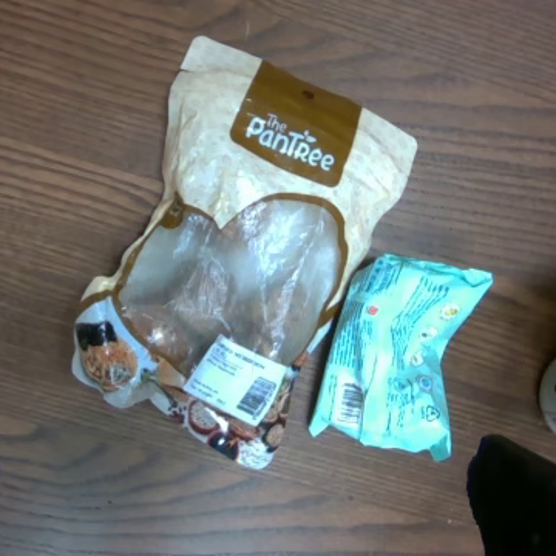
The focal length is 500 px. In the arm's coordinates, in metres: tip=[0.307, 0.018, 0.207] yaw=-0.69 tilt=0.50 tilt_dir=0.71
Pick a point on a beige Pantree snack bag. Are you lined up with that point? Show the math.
Beige Pantree snack bag: pixel (201, 325)
Where the gripper would land: (195, 352)
Offset right in the image ≈ 0.003 m
Offset up in the image ≈ 0.015 m
Image right, in the arm's axes = (cos(yaw), sin(yaw)) = (cos(-0.69), sin(-0.69)) = (0.771, -0.637)
Image up, in the arm's axes = (-sin(yaw), cos(yaw)) = (0.637, 0.771)
Move = offset right × image right + offset up × image up = 0.003 × (0.771, -0.637) + 0.015 × (0.637, 0.771) = (0.012, 0.010) m
Goal = tip + move = (0.307, 0.018) + (0.012, 0.010) = (0.319, 0.028) m
Distance to move = √(0.012² + 0.010²) = 0.016 m
Lined up (within 0.02 m)? 0.016 < 0.02, so yes
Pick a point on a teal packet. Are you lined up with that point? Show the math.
Teal packet: pixel (414, 298)
Where the gripper would land: (195, 352)
Offset right in the image ≈ 0.124 m
Offset up in the image ≈ 0.031 m
Image right, in the arm's axes = (cos(yaw), sin(yaw)) = (cos(-0.69), sin(-0.69)) = (0.771, -0.637)
Image up, in the arm's axes = (-sin(yaw), cos(yaw)) = (0.637, 0.771)
Move = offset right × image right + offset up × image up = 0.124 × (0.771, -0.637) + 0.031 × (0.637, 0.771) = (0.115, -0.055) m
Goal = tip + move = (0.307, 0.018) + (0.115, -0.055) = (0.422, -0.037) m
Distance to move = √(0.115² + (-0.055)²) = 0.127 m
Lined up (within 0.02 m)? 0.127 ≥ 0.02, so no
